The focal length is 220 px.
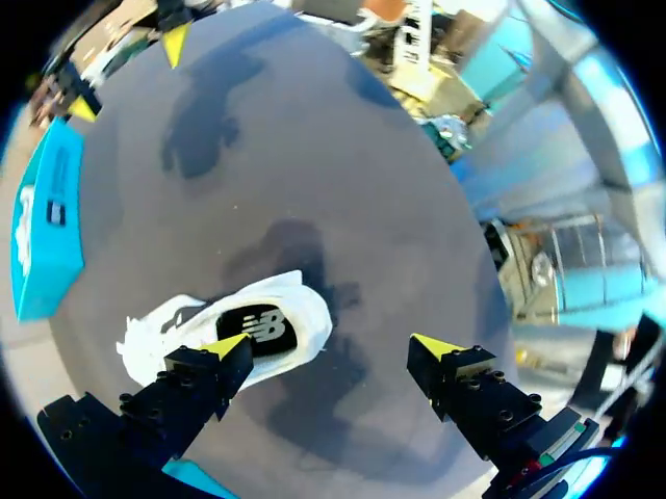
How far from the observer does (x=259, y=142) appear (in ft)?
0.863

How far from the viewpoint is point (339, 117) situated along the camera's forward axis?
283 millimetres

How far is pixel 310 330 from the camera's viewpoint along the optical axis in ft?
0.493

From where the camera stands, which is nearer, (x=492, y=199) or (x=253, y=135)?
(x=253, y=135)

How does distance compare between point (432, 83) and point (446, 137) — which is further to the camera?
point (432, 83)

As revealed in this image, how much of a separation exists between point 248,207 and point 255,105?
0.173 metres

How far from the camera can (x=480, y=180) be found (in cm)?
51.0

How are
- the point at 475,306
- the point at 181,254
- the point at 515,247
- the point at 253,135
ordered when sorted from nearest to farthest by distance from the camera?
the point at 181,254
the point at 253,135
the point at 475,306
the point at 515,247

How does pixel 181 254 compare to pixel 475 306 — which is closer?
pixel 181 254

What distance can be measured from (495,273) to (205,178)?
470 mm

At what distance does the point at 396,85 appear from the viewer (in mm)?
1182

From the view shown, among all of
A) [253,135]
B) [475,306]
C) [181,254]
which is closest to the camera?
[181,254]

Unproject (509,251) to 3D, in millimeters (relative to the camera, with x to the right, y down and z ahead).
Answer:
(841, -17, 792)

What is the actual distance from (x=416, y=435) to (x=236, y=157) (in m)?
0.514

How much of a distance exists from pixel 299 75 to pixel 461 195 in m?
0.340

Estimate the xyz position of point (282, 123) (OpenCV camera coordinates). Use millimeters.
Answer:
(-70, -189, 270)

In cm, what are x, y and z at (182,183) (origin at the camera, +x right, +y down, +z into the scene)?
(-20.7, -9.9, 24.4)

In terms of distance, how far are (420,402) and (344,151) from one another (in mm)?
389

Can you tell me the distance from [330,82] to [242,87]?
0.148 meters

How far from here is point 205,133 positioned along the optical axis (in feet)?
0.831

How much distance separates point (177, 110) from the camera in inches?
9.79

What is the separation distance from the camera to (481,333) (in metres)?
0.284

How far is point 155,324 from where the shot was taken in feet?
0.590
